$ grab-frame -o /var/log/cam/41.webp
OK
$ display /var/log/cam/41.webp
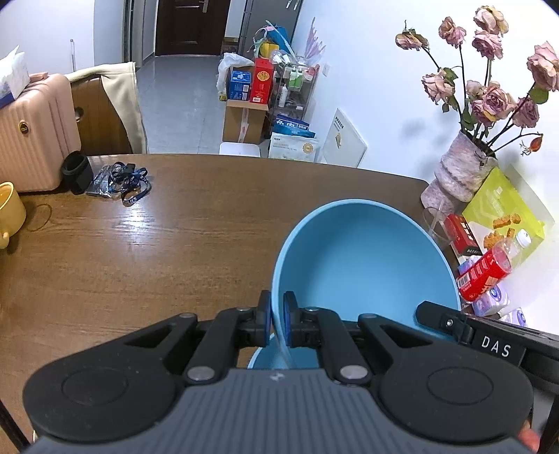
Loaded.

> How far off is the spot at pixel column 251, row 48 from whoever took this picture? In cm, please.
I'd say 215.8 centimeters.
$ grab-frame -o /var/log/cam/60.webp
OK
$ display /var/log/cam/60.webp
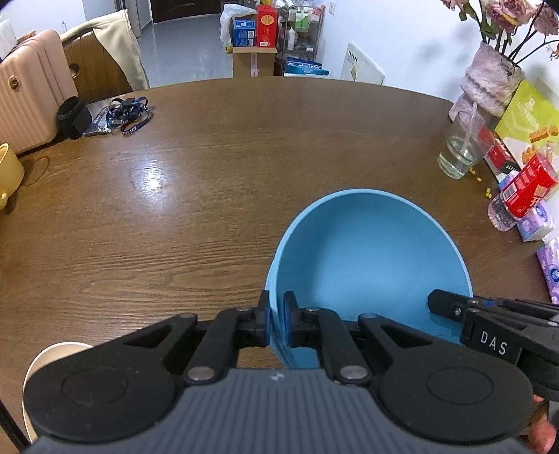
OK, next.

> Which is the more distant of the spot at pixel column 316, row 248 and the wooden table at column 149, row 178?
The wooden table at column 149, row 178 is deeper.
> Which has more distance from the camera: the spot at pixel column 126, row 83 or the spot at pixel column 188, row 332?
That's the spot at pixel column 126, row 83.
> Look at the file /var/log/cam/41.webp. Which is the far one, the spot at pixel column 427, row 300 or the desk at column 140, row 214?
That would be the desk at column 140, row 214.
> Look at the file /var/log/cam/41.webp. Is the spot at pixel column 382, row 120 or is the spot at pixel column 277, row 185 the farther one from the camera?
It would be the spot at pixel column 382, row 120.
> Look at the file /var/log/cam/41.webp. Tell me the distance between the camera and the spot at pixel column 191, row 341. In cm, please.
Close to 8.3 centimeters.
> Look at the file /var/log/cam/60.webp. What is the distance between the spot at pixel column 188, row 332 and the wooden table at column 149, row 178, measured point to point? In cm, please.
Approximately 32.3 centimeters.
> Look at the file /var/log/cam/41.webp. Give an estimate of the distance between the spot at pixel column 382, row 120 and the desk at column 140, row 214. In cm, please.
I get 102.3 centimeters.
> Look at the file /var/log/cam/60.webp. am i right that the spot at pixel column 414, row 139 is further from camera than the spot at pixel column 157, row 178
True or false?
True.
